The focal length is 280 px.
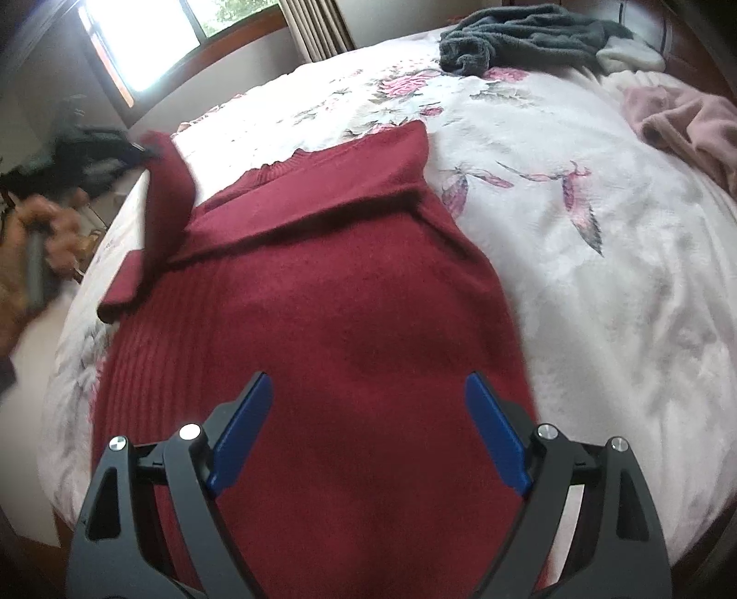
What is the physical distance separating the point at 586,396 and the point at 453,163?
0.805 feet

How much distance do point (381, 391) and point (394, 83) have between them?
0.623 meters

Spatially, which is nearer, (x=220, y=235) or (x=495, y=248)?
(x=495, y=248)

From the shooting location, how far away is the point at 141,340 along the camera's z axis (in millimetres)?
264

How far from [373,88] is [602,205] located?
1.780 ft

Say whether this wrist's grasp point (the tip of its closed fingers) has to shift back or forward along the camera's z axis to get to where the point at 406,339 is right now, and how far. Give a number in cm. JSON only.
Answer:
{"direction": "forward", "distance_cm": 5.1}

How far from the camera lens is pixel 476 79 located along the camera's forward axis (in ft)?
1.281

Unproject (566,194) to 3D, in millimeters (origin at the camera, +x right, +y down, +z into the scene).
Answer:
(183, -100, 202)

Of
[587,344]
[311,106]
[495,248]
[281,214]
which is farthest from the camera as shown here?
[311,106]

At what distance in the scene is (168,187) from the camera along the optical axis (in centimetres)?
25.6

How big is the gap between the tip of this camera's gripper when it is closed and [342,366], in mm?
59

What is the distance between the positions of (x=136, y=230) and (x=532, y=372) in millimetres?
829

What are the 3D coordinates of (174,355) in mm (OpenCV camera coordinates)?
(-197, 54, 233)

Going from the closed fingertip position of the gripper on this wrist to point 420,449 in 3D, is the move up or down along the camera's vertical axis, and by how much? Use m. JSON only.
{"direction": "down", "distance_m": 0.047}

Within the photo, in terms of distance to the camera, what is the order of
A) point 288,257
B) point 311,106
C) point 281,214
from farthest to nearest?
1. point 311,106
2. point 281,214
3. point 288,257

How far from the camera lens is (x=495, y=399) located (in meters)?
0.083

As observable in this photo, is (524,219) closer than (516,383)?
No

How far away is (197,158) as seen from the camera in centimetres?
67.9

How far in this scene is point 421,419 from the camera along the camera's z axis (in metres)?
0.152

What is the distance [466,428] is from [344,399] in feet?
0.252

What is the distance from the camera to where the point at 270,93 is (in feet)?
2.685

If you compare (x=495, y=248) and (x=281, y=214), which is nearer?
(x=495, y=248)

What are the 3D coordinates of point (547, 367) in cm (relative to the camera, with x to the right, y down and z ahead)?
(10.9, 4.0, 14.5)

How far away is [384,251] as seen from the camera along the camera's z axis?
0.725ft

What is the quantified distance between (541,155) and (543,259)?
15.5cm

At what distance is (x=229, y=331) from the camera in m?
0.228

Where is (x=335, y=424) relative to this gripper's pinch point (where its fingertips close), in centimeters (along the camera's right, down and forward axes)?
(-2.2, 3.9, 3.5)
